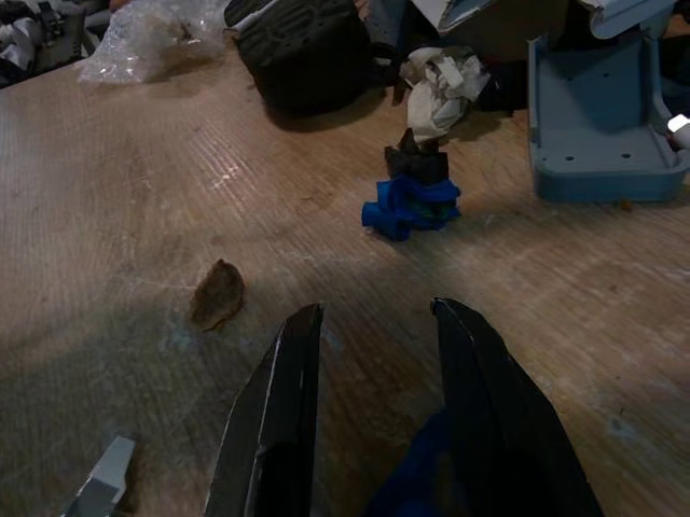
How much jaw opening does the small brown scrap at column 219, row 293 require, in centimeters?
roughly 1.8 centimeters
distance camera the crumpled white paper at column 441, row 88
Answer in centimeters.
18.9 centimeters, roughly.
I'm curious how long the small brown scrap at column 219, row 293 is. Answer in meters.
About 0.025 meters, I think.
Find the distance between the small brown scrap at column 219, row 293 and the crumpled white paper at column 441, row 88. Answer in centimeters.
That's roughly 12.7 centimeters.
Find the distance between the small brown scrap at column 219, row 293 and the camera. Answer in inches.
I'd say 6.4 inches.
